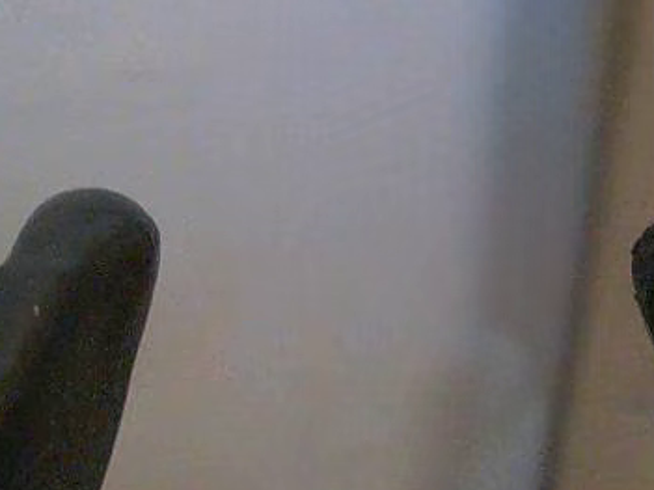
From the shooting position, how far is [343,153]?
549 millimetres

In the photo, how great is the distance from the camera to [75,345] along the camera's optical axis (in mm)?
76

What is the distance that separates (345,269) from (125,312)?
0.52 m

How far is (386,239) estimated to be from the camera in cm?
61.2

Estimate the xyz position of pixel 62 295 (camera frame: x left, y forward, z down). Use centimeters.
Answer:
(2.6, 7.5, 0.5)

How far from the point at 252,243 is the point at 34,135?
0.17 m

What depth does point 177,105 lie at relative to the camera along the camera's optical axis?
0.48 metres

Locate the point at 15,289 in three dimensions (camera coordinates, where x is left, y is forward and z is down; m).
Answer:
(0.030, 0.075, 0.004)

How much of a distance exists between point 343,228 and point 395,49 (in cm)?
14.6

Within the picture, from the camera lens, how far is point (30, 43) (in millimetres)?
430

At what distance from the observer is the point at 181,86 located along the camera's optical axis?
47.6 centimetres

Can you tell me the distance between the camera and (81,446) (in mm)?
79

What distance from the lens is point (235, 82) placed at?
1.600 feet

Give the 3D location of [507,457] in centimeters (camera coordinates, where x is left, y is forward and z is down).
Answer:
(-20.1, 86.3, 23.4)

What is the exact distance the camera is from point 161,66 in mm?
464

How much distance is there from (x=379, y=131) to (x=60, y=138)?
0.22 m
